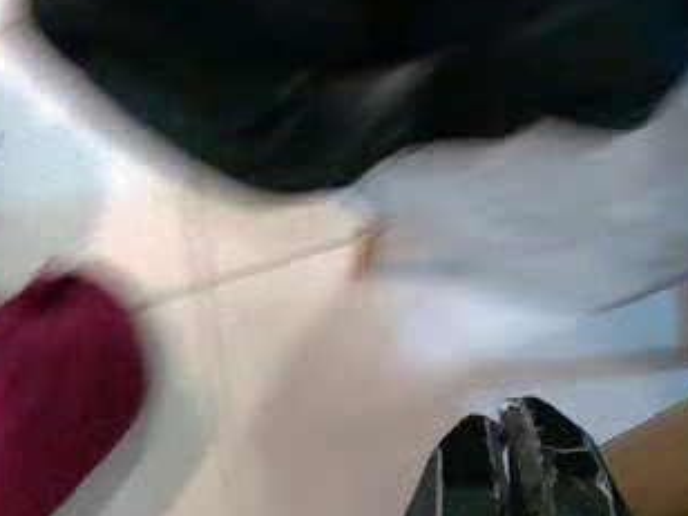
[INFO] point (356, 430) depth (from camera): 0.845 meters.
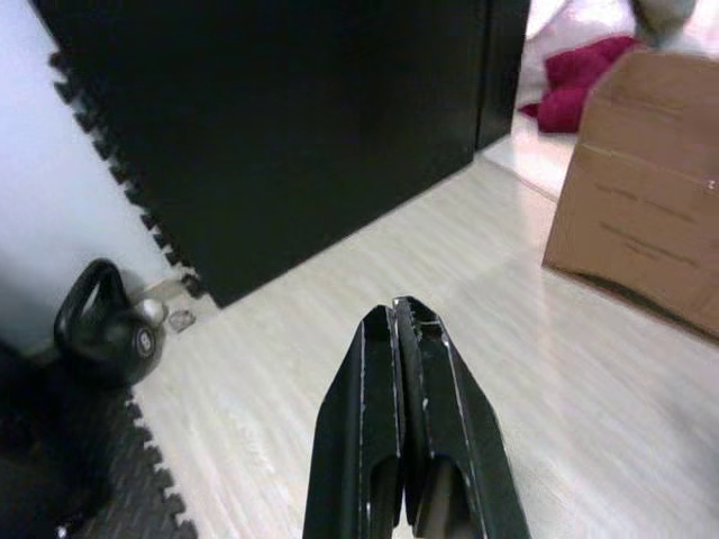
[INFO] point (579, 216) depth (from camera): 0.809 meters.
